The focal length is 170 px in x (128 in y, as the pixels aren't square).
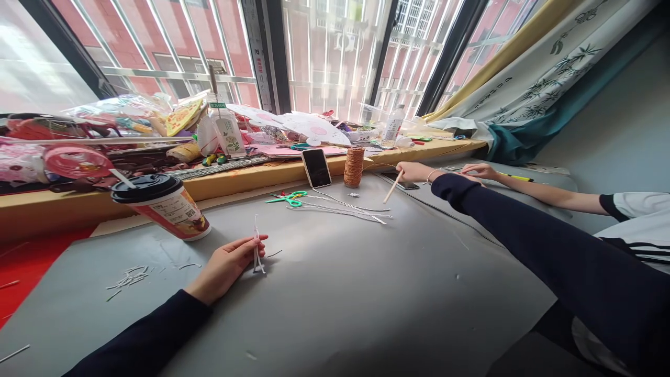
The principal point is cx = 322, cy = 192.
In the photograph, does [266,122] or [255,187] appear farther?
[266,122]

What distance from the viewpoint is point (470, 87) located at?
1053 millimetres

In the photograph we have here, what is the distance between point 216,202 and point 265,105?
0.819m

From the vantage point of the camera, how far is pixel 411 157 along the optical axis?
0.753 meters

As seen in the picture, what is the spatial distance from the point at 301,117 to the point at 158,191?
706 millimetres

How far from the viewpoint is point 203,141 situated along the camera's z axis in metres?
0.516

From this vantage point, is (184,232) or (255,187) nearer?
(184,232)

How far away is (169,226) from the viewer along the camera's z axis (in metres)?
0.319

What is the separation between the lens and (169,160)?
1.774ft

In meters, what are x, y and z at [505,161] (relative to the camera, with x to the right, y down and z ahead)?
(1.216, -0.270, 1.099)

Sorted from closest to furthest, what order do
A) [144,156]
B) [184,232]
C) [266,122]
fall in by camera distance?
1. [184,232]
2. [144,156]
3. [266,122]

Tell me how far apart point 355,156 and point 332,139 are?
304mm

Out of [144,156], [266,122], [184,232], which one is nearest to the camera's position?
[184,232]

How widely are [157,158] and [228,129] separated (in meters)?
0.260

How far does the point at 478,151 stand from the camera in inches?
43.35

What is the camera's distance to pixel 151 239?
0.386 m

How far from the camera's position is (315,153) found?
54.1 centimetres

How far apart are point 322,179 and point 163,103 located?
887mm

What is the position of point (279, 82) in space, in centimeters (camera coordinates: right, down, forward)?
(-22.1, -75.2, 85.6)

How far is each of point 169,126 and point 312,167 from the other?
2.017 ft

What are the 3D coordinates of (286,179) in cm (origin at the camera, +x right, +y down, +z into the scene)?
(-12.4, -6.2, 57.0)

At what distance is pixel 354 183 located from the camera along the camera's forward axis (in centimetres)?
56.0
